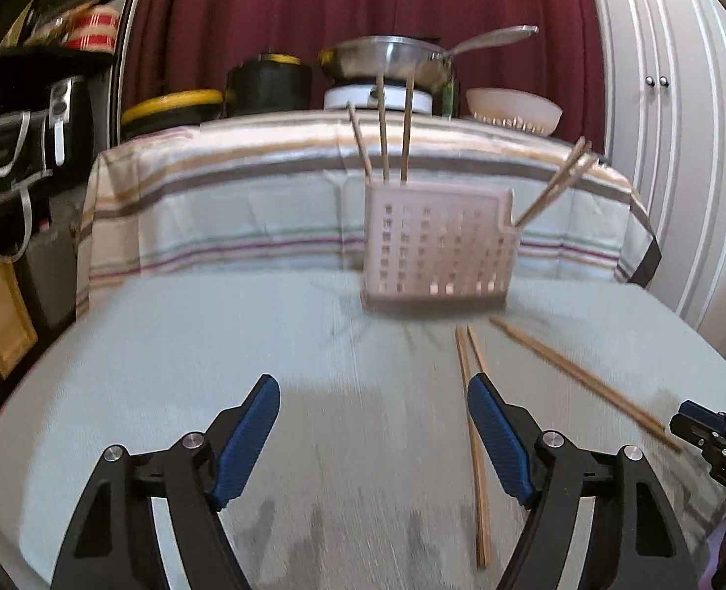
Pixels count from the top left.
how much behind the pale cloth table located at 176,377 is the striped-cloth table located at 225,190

Around 24.3 centimeters, I think.

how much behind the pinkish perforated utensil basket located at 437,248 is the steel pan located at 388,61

Around 16.2 centimeters, I think.

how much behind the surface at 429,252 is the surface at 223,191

Around 16.5 centimeters, I think.

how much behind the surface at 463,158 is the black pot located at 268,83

Around 7.9 centimeters, I think.

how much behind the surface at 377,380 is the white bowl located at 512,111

Around 23.9 centimeters, I think.

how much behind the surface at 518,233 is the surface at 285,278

Around 9.9 centimeters, I think.

